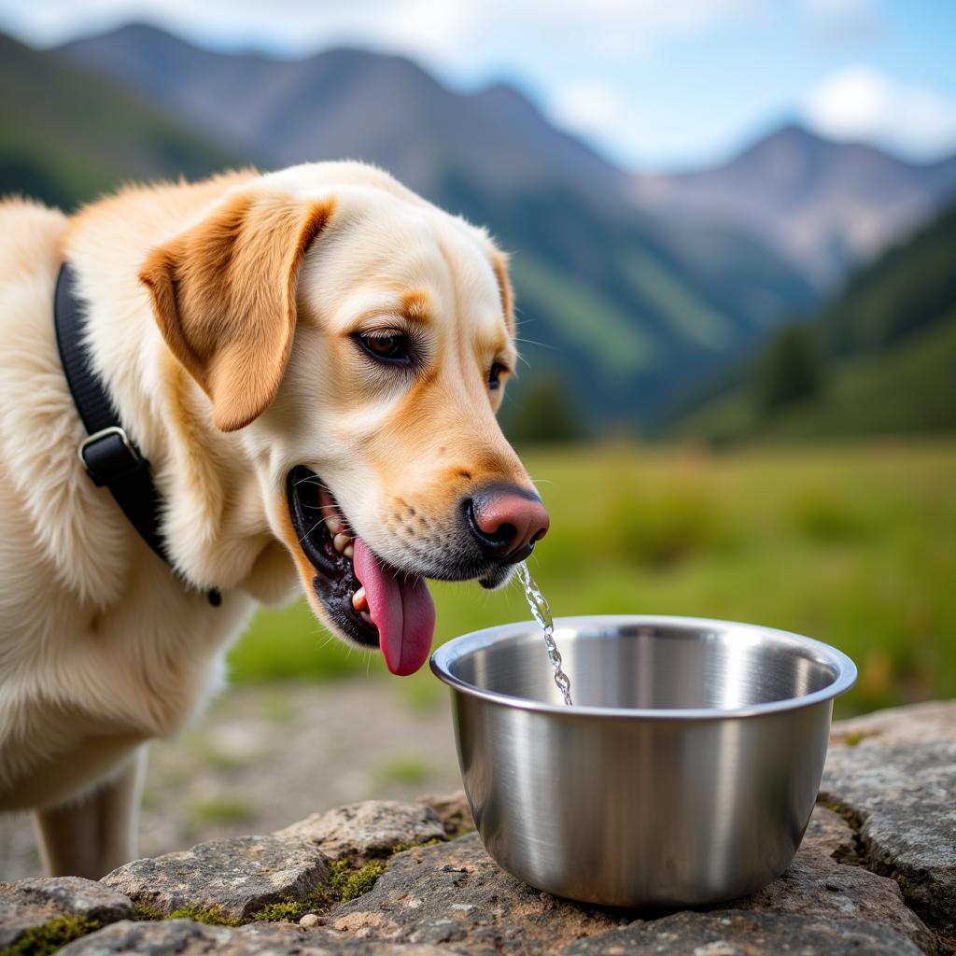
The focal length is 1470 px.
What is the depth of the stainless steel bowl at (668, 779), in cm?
60.8
